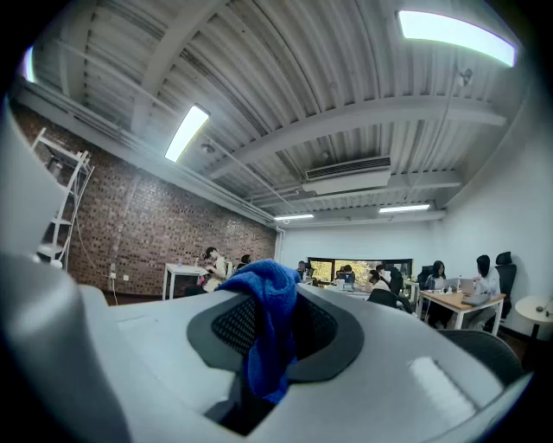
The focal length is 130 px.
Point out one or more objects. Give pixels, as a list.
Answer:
- blue cloth (269,334)

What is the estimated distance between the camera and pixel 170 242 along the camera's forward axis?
2.21 m

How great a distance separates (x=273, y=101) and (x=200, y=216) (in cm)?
274.5

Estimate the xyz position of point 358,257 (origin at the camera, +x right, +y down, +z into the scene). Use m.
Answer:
(2.507, 1.195, 3.644)

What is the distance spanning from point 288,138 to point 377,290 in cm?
208.8

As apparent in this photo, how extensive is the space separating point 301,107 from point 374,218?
334.1 centimetres

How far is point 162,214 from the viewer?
210.7 cm

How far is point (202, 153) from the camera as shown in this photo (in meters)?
2.24

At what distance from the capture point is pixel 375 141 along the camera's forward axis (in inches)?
60.95

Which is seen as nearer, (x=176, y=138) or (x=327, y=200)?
(x=176, y=138)

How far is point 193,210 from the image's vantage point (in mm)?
2699

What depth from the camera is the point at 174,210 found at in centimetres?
232.8

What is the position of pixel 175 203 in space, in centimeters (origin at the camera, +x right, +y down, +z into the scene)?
(-216.2, -32.8, 234.9)

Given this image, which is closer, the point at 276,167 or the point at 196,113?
the point at 196,113

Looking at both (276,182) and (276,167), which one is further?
(276,182)

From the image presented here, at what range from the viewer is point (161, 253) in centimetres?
202.4

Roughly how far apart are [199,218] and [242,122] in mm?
2276

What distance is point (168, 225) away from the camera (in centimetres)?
219.3
